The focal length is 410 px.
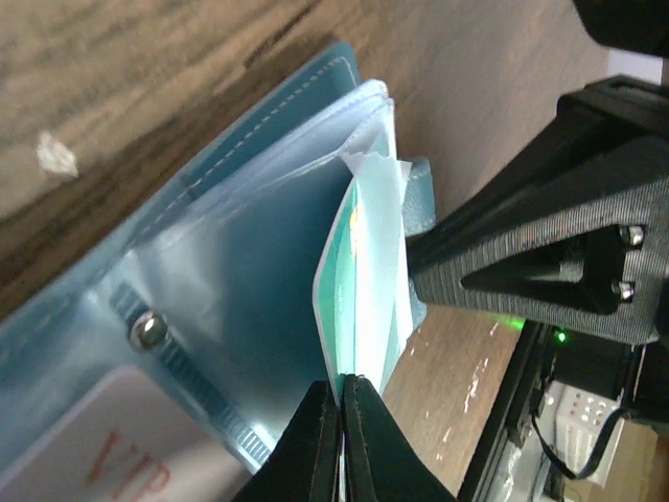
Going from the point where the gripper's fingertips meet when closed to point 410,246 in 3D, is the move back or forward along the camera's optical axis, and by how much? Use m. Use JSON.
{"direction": "forward", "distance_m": 0.046}

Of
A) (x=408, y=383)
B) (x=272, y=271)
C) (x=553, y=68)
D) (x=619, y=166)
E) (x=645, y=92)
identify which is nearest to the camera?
(x=272, y=271)

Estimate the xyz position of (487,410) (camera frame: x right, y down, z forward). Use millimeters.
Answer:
(109, 114, 299)

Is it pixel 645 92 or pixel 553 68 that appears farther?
pixel 553 68

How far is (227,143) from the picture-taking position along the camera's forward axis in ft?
0.261

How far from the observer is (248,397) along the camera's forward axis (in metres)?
0.094

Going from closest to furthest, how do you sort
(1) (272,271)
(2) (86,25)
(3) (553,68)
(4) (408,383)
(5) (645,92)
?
(2) (86,25)
(1) (272,271)
(5) (645,92)
(4) (408,383)
(3) (553,68)

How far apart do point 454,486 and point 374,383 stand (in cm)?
20.2

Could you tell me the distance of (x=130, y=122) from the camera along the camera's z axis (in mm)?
66

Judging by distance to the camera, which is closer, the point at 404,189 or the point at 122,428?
the point at 122,428

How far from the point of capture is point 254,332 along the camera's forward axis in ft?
0.298

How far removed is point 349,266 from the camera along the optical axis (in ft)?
0.322

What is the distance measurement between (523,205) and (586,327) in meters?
0.049

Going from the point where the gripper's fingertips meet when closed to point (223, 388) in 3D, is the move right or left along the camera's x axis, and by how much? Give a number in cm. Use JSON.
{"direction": "left", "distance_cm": 2.5}

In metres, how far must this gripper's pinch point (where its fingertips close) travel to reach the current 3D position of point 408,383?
0.087

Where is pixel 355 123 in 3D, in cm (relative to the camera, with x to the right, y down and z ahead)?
(0.4, -3.2, 10.1)

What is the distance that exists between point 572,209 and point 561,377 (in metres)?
0.329

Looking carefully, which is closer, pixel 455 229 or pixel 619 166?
pixel 619 166

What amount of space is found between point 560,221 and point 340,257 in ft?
0.222

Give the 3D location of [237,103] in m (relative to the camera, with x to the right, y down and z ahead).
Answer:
(-0.020, -0.030, 0.081)

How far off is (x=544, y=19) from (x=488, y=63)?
84 mm

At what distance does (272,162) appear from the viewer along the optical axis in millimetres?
87

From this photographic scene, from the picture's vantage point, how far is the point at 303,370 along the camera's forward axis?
0.104 m

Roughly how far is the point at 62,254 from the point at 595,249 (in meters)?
0.144

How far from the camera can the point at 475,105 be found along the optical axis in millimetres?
174

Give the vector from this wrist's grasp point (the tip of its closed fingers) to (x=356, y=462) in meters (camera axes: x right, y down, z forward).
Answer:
(0.002, -0.003, -0.034)

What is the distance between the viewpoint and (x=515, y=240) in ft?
0.403
